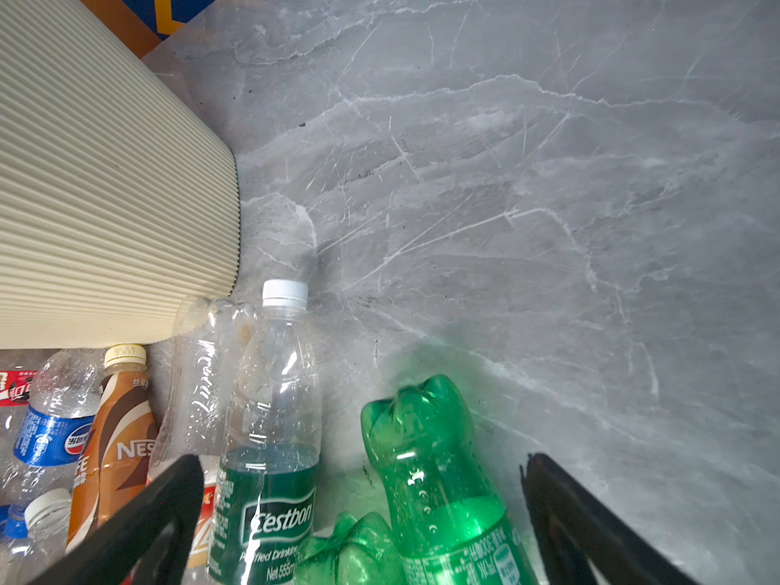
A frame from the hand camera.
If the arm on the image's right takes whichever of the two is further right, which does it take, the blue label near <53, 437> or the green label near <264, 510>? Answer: the green label
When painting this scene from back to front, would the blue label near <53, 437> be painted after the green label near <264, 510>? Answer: no
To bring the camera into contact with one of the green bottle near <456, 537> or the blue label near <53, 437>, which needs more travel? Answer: the blue label
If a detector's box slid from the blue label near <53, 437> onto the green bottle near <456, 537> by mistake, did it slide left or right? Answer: right
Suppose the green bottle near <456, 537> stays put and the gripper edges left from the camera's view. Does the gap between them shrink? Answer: no
